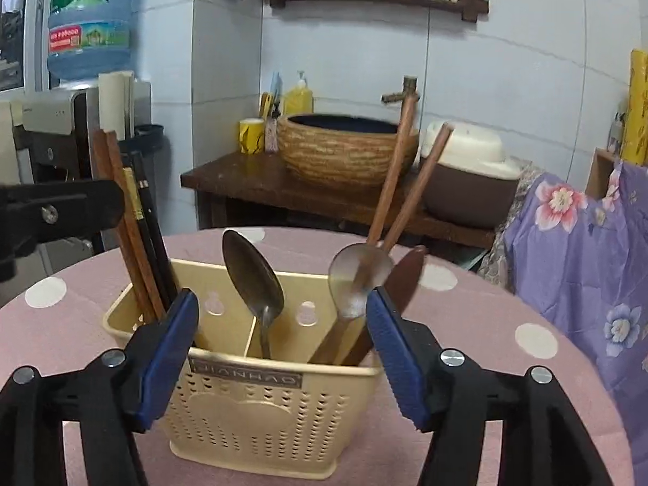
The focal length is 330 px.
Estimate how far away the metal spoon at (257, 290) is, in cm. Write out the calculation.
Real span ~ 2.2 cm
Edge pixels: (241, 297), (279, 282)
Span in the image = sqrt((279 - 241)**2 + (297 - 282)**2) = 41 px
Distance = focal length * real span / span in the image = 330 * 2.2 / 41 = 17.7 cm
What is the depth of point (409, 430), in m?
0.226
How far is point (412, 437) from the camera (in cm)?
21.8
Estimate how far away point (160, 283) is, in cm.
18.5
